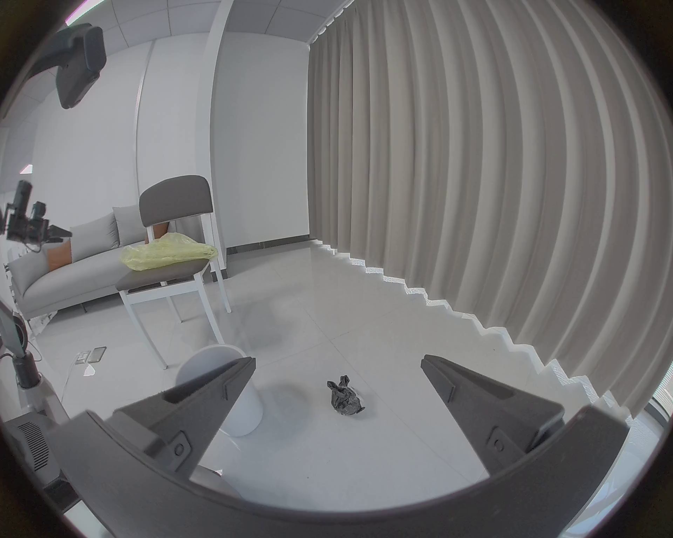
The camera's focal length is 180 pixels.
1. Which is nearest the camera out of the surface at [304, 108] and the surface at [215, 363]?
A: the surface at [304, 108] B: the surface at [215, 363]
B
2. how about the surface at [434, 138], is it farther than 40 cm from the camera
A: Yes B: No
A
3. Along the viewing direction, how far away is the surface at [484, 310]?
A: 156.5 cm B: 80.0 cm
B
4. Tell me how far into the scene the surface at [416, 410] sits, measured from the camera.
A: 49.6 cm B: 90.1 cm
A
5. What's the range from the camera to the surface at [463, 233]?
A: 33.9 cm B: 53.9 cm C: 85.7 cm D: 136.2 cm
C
